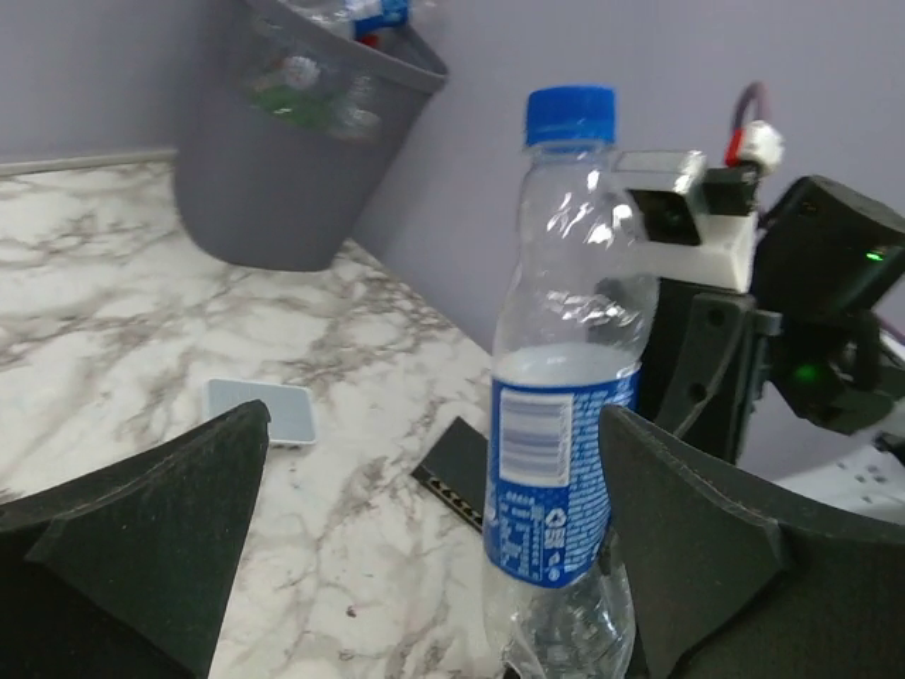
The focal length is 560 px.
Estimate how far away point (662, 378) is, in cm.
26.0
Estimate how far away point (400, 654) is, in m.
0.450
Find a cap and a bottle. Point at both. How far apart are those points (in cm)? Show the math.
Cap: at (570, 112), depth ≈ 17.8 cm
Bottle: at (576, 317), depth ≈ 18.4 cm
Gap in the image plane ≈ 6.6 cm
Depth gap = 18.4 − 17.8 = 0.6 cm
Distance = √(gap in the image plane² + depth gap²) = √(6.6² + 0.6²) = 6.6 cm
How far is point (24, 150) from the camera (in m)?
0.604
